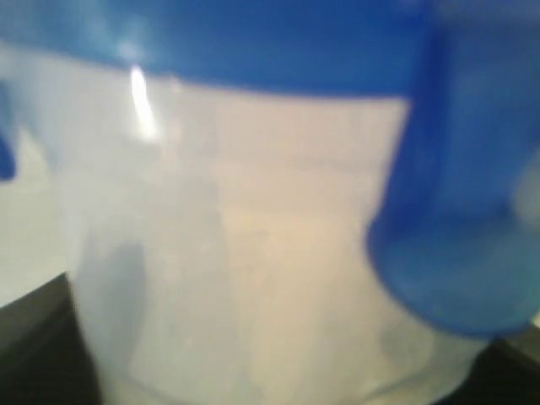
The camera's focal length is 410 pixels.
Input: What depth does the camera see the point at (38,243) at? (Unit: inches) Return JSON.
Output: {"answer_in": 14.7}
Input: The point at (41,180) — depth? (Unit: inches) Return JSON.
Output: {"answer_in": 14.7}
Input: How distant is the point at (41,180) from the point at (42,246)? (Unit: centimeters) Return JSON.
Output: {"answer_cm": 5.9}
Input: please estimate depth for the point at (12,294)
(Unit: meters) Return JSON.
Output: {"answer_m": 0.360}
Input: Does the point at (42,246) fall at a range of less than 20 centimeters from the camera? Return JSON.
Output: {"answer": false}
